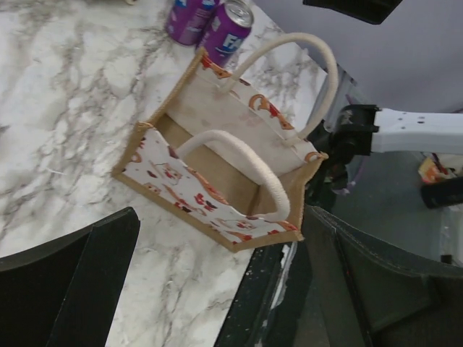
* **lateral correction for the handle at [270, 181]:** Right.
* **the bag at [222, 112] separation from fingertips:** 11 inches.
* **approach-axis distance from fingertips to the can at [230, 24]:** 15 inches.
* **the handle at [270, 181] forward separation from fingertips along the tool axis:** 2 inches.
